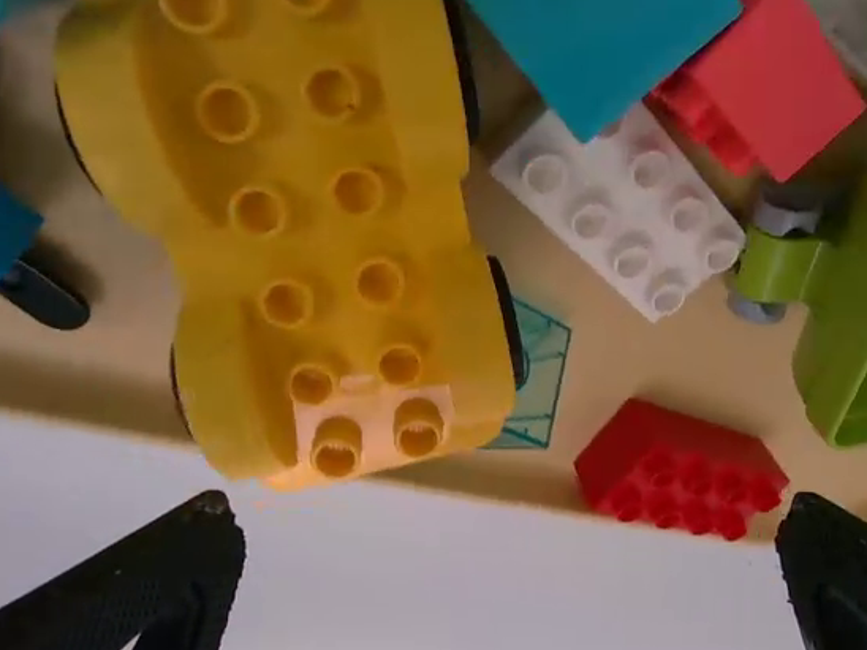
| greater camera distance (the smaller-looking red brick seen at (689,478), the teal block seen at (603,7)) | the smaller-looking red brick |
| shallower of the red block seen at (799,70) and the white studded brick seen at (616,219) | the red block |
